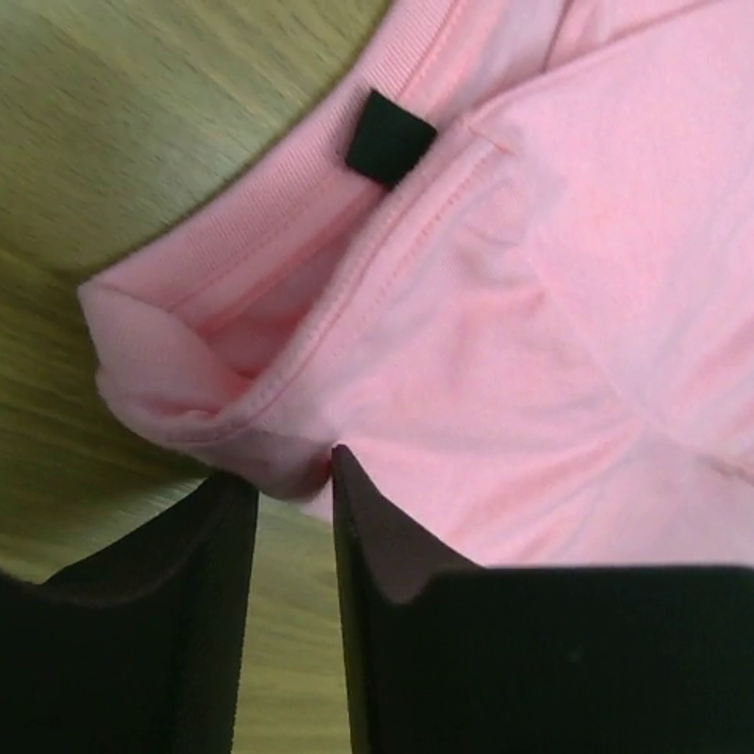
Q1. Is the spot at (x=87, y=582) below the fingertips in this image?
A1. Yes

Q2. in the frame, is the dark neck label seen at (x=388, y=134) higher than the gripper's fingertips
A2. Yes

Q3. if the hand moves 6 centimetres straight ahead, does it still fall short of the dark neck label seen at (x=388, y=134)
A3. No

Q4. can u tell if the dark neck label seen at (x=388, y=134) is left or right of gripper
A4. right

